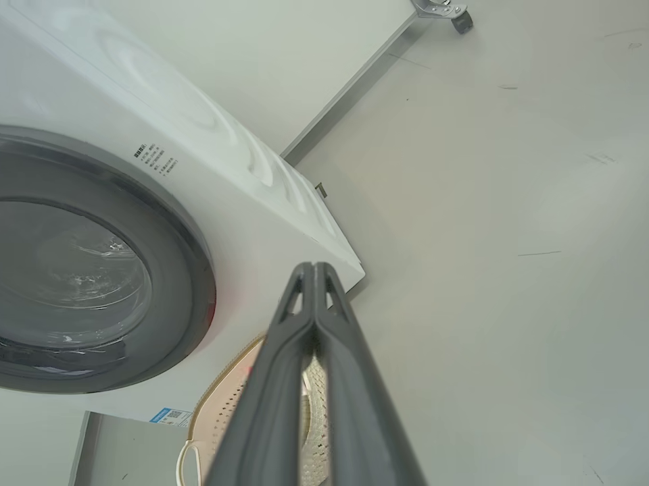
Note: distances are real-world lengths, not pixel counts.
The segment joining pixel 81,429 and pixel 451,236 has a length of 135.9 centimeters.
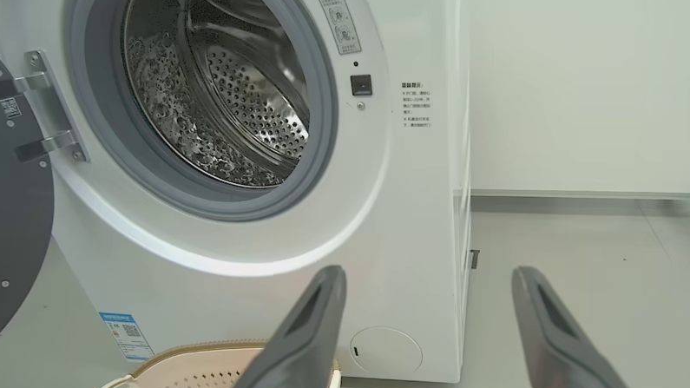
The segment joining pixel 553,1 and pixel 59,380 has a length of 115.5 centimeters.
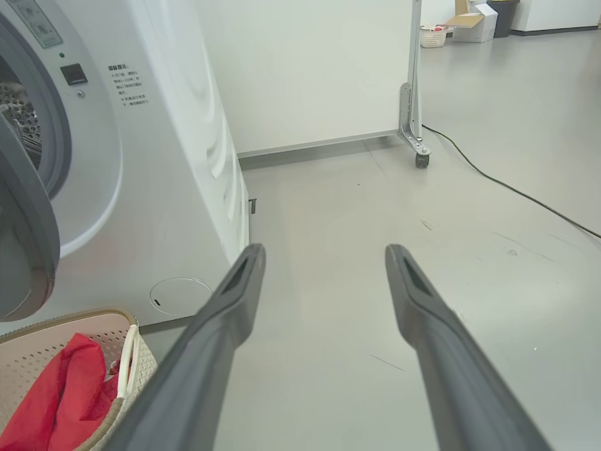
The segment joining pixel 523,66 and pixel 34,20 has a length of 233.8 centimeters.
